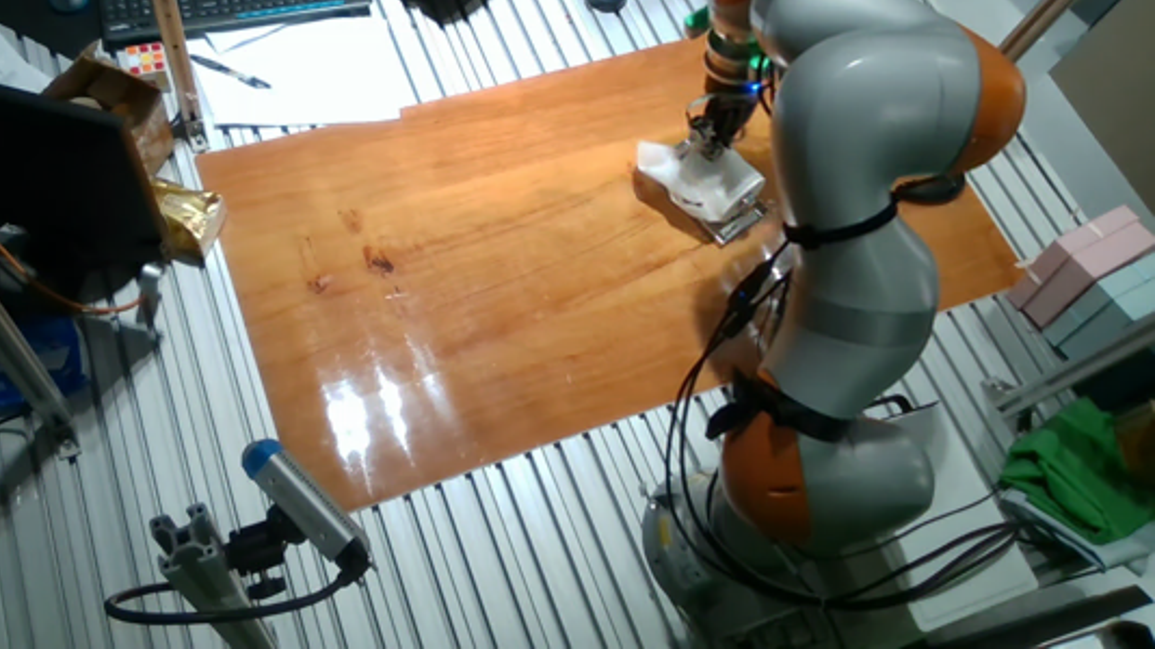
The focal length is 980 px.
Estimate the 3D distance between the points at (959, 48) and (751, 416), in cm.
39.1
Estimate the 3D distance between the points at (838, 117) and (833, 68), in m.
0.044
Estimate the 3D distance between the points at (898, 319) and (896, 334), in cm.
1.5
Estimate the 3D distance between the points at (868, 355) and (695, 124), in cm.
57.0
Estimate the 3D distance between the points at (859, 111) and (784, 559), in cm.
46.0
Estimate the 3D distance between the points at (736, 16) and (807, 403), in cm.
54.5
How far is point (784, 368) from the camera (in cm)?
96.5
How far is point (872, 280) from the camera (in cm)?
89.7
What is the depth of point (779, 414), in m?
0.957
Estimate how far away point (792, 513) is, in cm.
96.3
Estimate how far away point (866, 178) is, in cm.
86.9
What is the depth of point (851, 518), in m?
0.958
